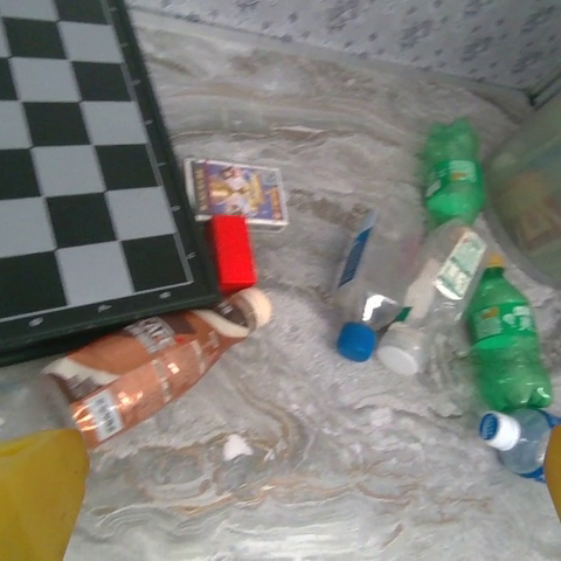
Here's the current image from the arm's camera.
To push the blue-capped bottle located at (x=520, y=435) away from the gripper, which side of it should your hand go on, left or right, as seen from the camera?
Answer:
left
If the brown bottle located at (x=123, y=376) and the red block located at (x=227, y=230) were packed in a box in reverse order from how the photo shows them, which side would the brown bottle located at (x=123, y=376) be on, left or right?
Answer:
right
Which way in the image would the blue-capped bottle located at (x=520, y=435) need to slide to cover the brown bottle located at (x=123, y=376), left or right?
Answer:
left
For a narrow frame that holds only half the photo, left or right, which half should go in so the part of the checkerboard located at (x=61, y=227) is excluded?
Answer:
right
